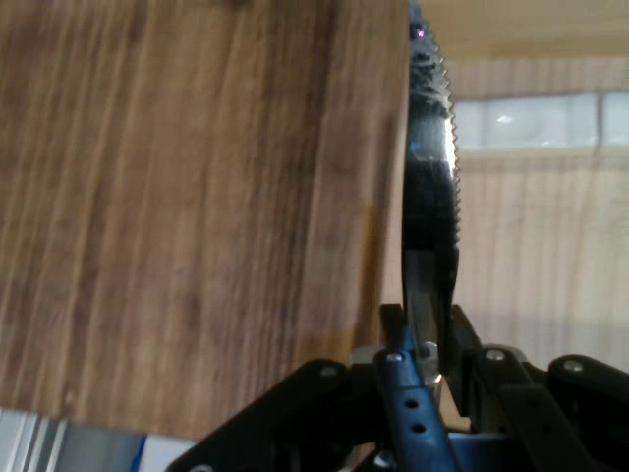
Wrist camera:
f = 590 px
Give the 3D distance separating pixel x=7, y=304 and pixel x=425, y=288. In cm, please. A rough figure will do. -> approximately 38 cm
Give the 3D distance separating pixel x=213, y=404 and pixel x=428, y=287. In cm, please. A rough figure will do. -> approximately 26 cm
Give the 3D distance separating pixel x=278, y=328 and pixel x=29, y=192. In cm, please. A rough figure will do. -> approximately 23 cm
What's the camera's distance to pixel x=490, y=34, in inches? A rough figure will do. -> approximately 18 in
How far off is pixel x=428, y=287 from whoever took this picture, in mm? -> approximately 164 mm
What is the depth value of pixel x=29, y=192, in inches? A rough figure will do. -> approximately 18 in
